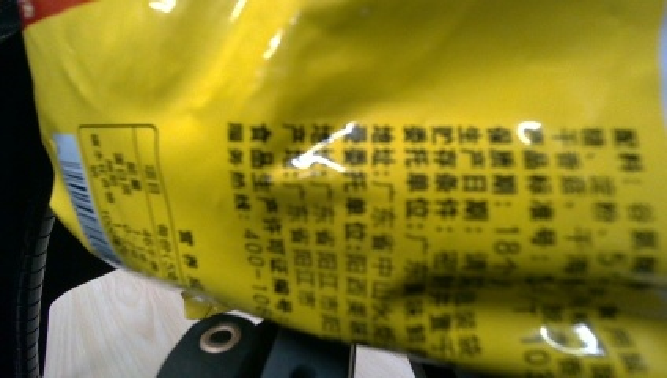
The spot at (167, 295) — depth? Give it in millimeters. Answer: Close to 311 millimeters.
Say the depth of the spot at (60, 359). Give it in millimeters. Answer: About 259 millimeters.
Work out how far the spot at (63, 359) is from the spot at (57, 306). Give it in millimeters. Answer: 89 millimeters
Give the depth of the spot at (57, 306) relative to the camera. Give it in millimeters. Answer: I'd estimate 324 millimeters.
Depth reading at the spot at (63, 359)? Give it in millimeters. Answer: Roughly 258 millimeters from the viewpoint.
